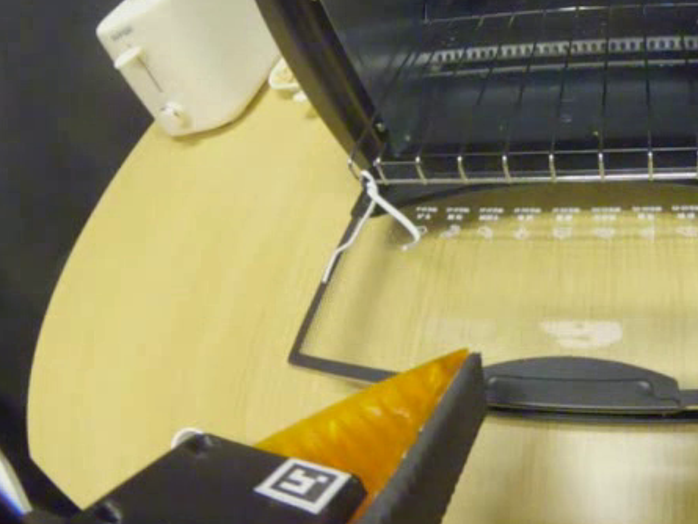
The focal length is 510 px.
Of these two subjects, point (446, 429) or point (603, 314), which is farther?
point (603, 314)

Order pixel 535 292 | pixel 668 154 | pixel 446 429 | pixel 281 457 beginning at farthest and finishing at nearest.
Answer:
pixel 535 292 > pixel 668 154 > pixel 446 429 > pixel 281 457

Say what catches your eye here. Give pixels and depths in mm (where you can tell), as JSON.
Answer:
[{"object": "door handle", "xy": [581, 388], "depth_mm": 168}, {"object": "black toaster oven", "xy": [629, 13], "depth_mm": 251}, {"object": "wire rack", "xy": [599, 110]}, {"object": "white toaster", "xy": [192, 32]}]

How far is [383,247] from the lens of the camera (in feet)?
1.004

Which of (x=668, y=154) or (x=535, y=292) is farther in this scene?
(x=535, y=292)

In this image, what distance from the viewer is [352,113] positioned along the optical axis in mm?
284

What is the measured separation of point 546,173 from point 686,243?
0.083 m

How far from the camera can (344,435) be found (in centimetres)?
11.9

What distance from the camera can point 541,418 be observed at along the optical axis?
8.37 inches

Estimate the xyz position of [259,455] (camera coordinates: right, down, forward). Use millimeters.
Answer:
(-25, 47, 100)

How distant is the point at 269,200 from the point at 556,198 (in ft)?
0.715

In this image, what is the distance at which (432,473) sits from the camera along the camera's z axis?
11.3 centimetres

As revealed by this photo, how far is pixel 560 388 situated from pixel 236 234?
0.910 ft

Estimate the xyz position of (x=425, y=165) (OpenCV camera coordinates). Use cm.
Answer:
(4.2, -6.0, 27.2)

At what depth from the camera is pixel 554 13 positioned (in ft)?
0.929

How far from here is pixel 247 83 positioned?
45.7 centimetres

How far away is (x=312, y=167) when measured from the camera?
0.381 m

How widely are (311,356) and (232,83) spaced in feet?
0.991
